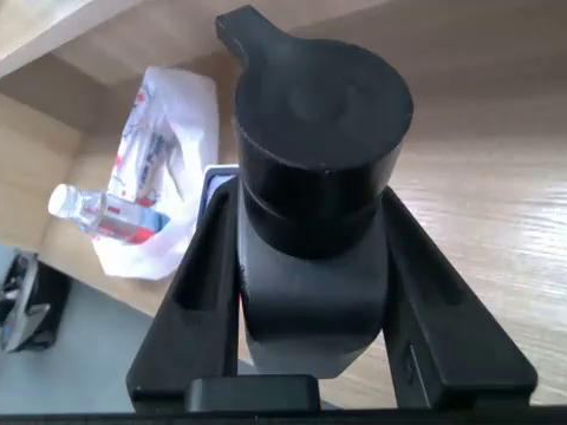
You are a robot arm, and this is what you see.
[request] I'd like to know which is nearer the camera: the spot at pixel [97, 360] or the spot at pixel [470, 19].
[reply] The spot at pixel [470, 19].
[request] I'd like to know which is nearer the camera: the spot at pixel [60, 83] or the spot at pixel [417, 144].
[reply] The spot at pixel [417, 144].
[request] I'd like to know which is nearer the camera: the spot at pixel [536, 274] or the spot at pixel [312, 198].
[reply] The spot at pixel [312, 198].
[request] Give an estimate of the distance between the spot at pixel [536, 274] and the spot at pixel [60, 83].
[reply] About 99.2 cm.
